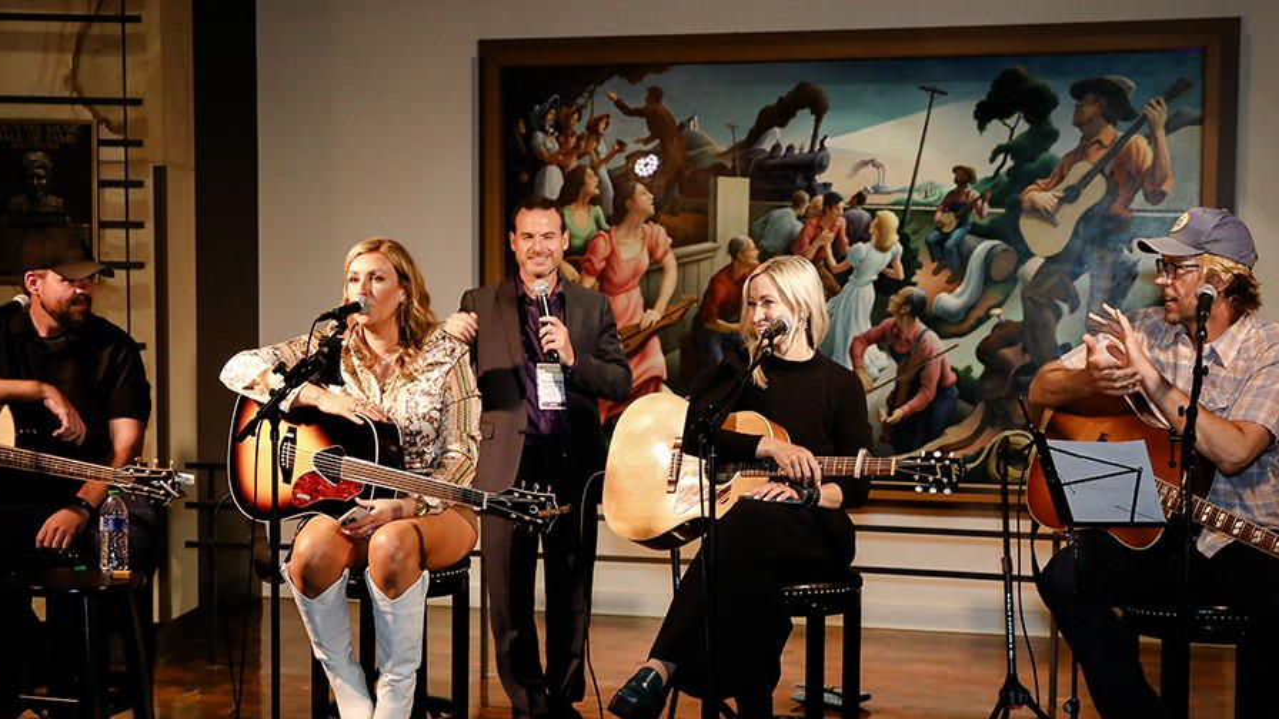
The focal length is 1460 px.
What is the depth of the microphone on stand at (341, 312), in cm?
401.6
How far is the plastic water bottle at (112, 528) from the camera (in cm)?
481.2
